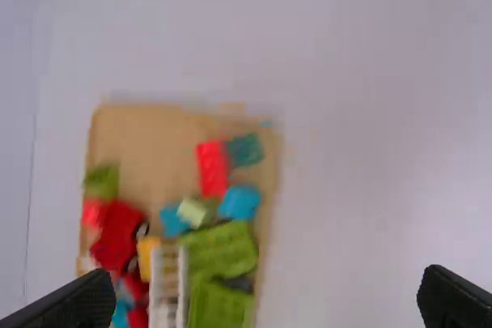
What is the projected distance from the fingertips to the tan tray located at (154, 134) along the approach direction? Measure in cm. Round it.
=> 30 centimetres
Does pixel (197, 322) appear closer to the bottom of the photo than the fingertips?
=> yes
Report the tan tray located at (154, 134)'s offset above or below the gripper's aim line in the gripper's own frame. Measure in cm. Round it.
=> down by 6 centimetres
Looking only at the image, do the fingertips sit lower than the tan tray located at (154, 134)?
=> yes
